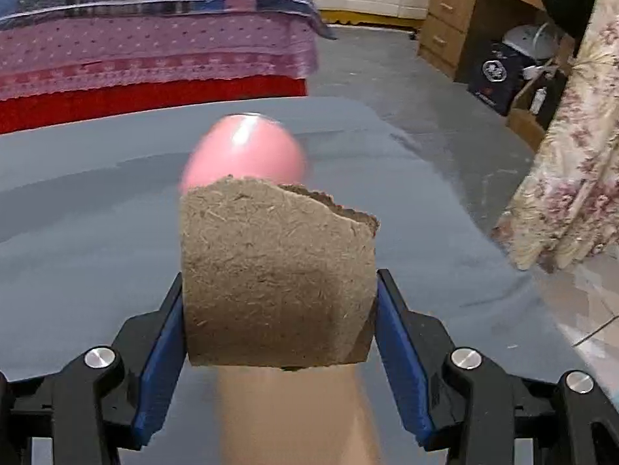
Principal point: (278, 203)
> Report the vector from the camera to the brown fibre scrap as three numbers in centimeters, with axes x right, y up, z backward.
0.0, -2.2, -10.6
